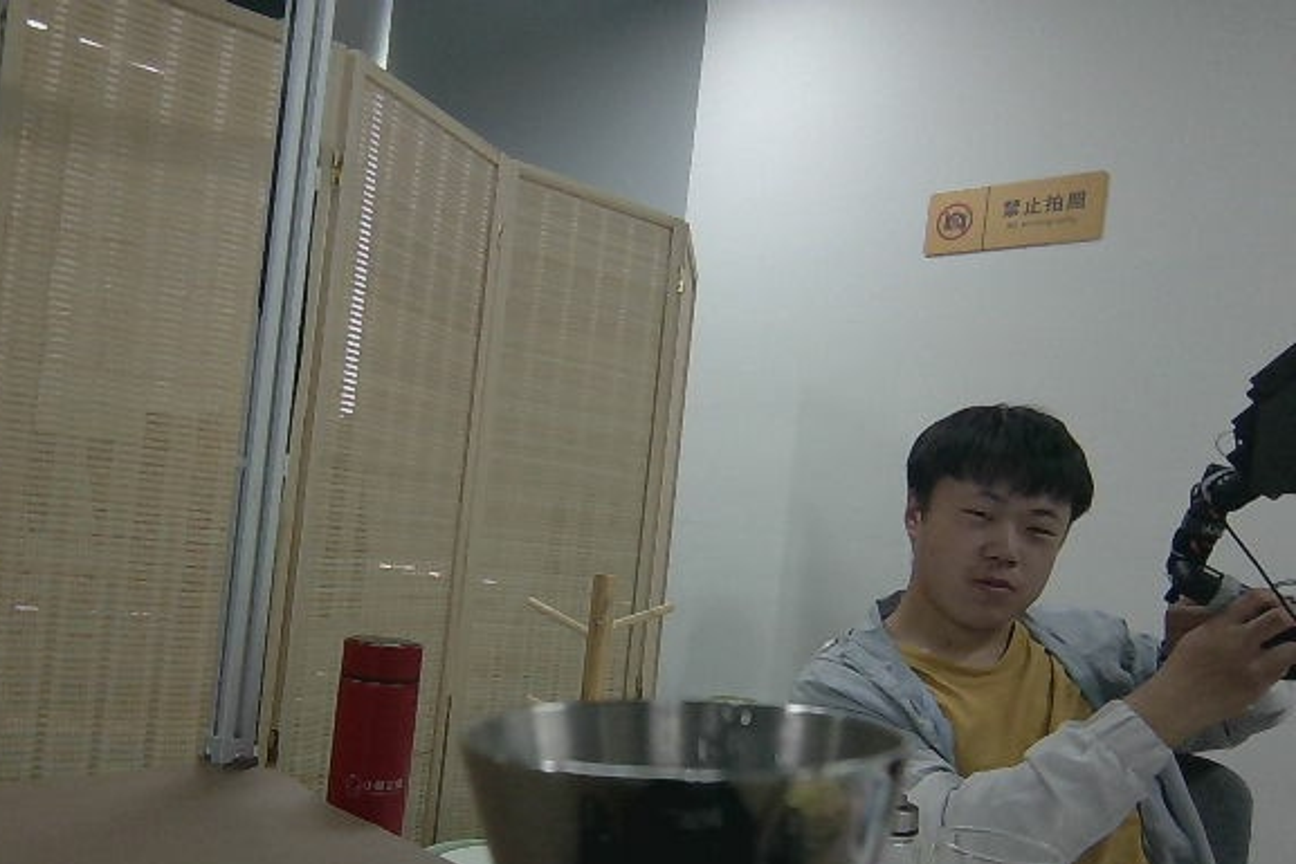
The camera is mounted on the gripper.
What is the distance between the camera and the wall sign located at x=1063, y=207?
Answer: 228.4 centimeters
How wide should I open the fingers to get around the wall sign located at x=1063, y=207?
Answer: 14.7 centimeters
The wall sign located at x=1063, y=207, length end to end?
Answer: 38.4 centimeters
